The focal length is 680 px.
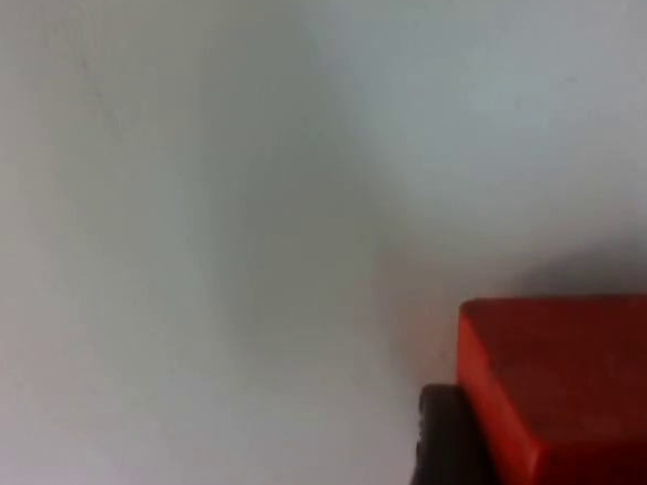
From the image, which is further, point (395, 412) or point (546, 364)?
point (395, 412)

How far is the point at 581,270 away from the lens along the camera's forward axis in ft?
0.387

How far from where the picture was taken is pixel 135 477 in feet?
0.391

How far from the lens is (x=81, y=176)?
10.7 centimetres

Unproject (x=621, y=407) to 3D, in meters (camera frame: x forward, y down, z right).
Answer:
(0.081, 0.020, 0.036)

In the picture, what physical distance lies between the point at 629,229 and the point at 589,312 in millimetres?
20

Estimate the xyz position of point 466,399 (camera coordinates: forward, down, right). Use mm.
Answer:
(107, 25, 23)

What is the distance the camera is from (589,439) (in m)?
0.075

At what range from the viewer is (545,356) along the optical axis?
0.307 ft

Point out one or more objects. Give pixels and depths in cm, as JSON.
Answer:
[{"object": "red cube", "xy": [575, 395], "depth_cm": 8.4}]

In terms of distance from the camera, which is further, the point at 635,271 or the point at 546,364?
the point at 635,271

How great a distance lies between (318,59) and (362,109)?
0.034ft

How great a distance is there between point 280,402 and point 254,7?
65 millimetres

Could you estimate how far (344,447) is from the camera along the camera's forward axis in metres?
0.121

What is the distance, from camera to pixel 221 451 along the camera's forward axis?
11.9 centimetres

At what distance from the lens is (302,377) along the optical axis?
0.386 ft

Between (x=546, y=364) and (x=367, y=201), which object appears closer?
(x=546, y=364)

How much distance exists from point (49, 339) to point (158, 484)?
0.031 m
